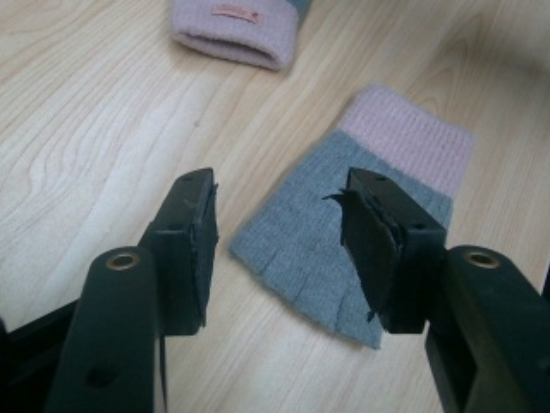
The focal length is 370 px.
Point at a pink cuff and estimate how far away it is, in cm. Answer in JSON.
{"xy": [241, 30], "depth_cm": 22.9}
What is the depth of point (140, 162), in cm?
20.7
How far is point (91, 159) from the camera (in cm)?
20.2
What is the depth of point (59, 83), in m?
0.214
